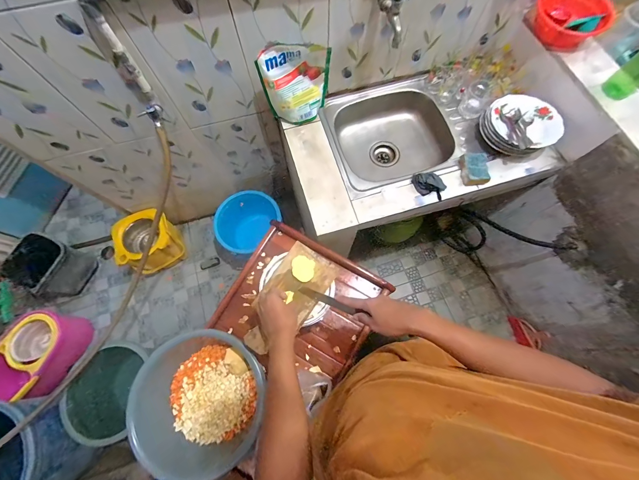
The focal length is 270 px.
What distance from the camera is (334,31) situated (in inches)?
29.75

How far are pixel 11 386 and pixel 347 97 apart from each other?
1838 mm

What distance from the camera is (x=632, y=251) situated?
797 millimetres

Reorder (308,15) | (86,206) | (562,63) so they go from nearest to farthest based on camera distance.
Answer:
1. (308,15)
2. (562,63)
3. (86,206)

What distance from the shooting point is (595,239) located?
877mm

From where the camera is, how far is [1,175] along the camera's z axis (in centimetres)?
125.2

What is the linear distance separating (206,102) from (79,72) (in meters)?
0.303

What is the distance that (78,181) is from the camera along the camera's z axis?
1.059 metres

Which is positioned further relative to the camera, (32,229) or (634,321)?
(32,229)

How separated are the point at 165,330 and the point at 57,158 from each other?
858mm

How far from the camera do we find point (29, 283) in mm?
1303

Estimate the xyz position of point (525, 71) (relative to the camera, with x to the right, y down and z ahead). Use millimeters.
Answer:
(671, -548, 887)

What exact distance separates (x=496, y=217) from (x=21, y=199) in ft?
7.270

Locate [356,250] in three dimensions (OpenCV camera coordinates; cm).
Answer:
(20.2, 5.7, 146.6)

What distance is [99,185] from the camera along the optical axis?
1096mm

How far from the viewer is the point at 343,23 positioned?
0.742m

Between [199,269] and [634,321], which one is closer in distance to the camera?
[634,321]

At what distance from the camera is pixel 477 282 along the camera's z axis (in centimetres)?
143.9

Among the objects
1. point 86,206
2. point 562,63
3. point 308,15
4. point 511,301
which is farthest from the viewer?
point 86,206

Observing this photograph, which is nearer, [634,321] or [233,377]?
[233,377]

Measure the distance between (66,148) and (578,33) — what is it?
5.246 feet

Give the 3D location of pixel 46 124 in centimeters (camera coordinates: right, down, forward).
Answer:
(-80.3, -33.8, 79.9)

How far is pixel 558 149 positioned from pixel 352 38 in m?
0.737
